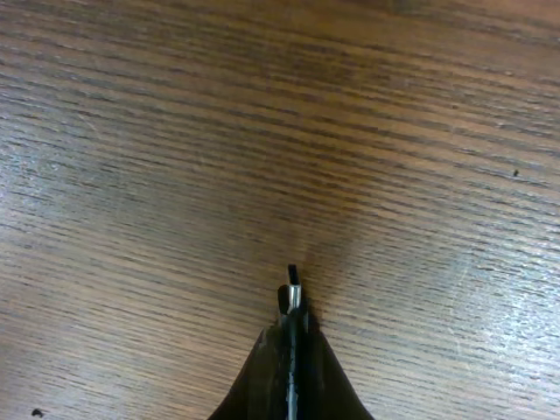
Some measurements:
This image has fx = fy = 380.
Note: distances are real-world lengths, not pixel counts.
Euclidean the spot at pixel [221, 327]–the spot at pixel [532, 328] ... 78mm
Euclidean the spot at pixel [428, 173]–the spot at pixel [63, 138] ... 81mm
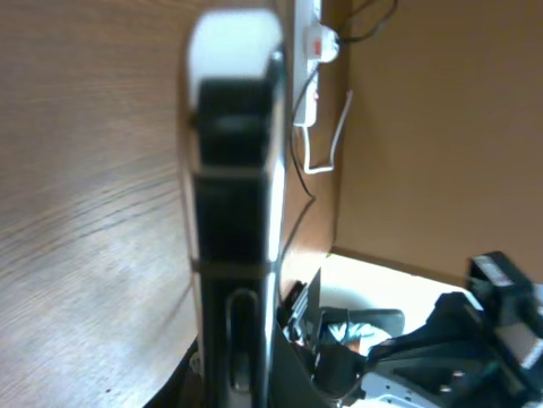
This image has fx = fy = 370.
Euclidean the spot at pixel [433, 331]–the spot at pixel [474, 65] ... 725mm
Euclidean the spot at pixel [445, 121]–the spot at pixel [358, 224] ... 343mm
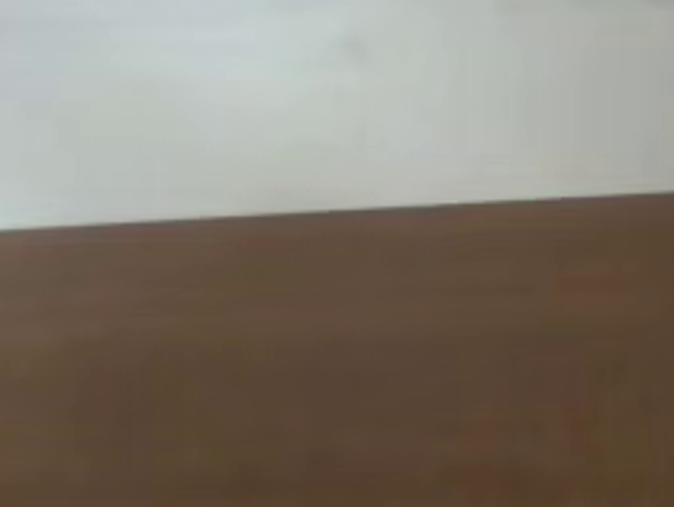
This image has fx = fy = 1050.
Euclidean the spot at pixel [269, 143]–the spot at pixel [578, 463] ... 310mm
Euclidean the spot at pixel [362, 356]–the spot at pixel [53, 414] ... 141mm
